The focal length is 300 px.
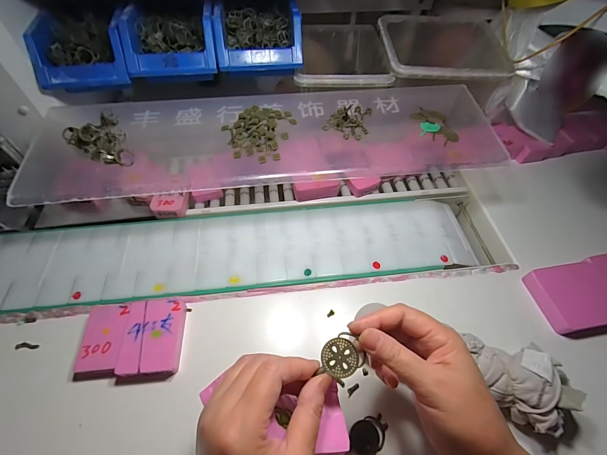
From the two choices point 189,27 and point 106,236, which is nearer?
point 106,236

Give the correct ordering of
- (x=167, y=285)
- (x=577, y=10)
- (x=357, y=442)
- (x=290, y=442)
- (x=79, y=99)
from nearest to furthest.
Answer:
(x=290, y=442)
(x=357, y=442)
(x=167, y=285)
(x=577, y=10)
(x=79, y=99)

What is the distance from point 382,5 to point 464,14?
0.482ft

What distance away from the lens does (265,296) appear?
1.256 ft

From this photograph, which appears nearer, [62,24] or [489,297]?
[489,297]

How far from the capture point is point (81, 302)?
0.37 metres

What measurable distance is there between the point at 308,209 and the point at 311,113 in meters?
0.14

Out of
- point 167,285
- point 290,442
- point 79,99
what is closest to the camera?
point 290,442

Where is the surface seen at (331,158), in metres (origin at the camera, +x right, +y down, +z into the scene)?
(0.048, -0.116, 0.504)

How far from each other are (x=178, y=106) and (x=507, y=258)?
1.736 ft

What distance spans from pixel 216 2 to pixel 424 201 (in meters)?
0.43

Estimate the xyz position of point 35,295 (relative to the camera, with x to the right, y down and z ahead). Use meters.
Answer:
(-0.331, 0.085, 0.369)

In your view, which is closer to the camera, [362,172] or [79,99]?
[362,172]

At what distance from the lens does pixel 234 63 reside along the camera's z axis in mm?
437

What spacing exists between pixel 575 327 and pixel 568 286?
5.8 centimetres

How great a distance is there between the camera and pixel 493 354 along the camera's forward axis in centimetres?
30.0

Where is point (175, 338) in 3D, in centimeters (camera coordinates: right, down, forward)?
(-14.3, 12.4, 33.4)

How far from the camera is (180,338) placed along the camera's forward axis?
0.34m

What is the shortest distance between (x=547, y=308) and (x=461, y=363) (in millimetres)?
242

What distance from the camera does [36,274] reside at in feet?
1.26

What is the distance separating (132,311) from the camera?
34.8 cm

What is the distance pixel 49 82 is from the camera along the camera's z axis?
0.42 meters

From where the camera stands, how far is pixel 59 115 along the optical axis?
43.4cm
